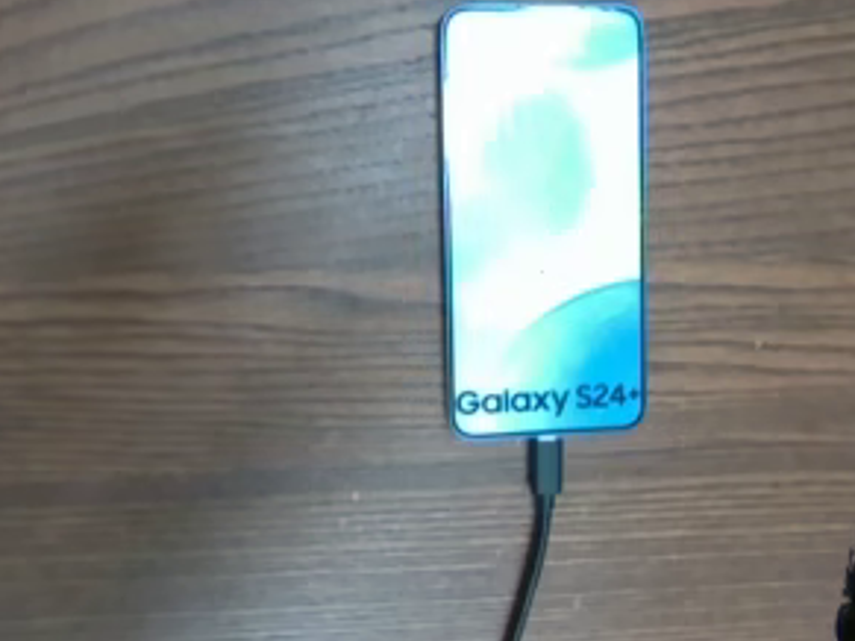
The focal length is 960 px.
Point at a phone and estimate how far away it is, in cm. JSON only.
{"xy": [542, 60], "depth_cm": 34.6}
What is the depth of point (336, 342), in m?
0.353
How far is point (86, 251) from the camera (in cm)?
33.9
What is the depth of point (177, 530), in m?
0.349
